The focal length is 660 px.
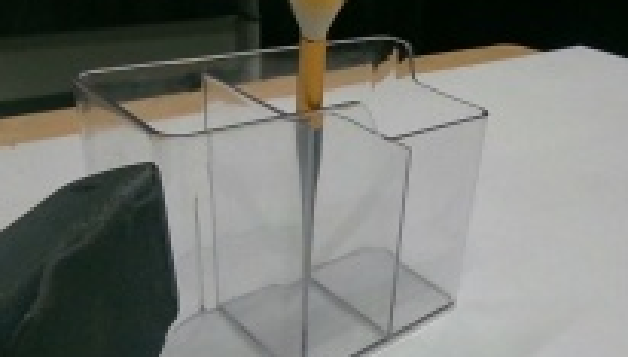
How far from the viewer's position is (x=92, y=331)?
73 mm

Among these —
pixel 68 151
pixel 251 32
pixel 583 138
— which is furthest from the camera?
pixel 251 32

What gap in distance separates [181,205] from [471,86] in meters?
0.44

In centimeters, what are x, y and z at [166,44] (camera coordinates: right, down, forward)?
(-39.2, -36.3, 192.3)

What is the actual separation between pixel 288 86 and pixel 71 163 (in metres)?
0.19

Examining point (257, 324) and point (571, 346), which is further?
point (571, 346)

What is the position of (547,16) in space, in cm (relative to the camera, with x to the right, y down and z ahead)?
(52.2, -36.2, 144.2)

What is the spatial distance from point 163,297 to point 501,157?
37.2 centimetres

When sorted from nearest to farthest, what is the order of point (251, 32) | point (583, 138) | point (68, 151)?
point (68, 151) < point (583, 138) < point (251, 32)

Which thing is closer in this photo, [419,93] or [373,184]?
[373,184]

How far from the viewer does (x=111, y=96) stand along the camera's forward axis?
0.709ft

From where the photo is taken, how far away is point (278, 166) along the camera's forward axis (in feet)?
0.61

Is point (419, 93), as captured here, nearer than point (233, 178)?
No

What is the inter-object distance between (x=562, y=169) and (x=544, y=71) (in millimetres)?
247

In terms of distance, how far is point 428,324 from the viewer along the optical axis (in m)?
0.27

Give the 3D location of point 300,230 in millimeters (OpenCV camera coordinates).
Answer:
(-3, 16, 201)

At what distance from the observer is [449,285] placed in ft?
0.88

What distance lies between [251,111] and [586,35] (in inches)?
51.22

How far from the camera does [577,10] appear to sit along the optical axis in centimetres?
136.8

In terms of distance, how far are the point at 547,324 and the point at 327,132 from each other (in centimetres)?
14.0

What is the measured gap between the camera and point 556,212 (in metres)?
0.36

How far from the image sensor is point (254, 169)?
0.18 m

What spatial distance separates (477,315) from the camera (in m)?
0.27
